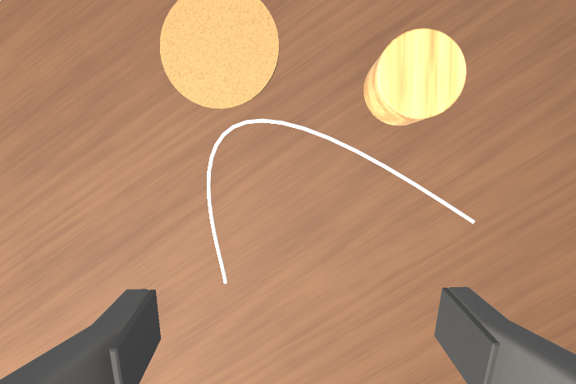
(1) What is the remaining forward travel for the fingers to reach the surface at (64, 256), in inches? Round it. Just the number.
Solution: 6
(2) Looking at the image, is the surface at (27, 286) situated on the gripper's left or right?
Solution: left
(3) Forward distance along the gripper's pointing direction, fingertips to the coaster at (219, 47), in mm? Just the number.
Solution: 167
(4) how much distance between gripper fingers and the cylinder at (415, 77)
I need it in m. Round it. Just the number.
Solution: 0.16
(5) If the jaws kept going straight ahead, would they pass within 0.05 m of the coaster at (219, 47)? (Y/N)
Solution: N
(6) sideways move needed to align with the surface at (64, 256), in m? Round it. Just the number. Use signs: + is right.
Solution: -0.20
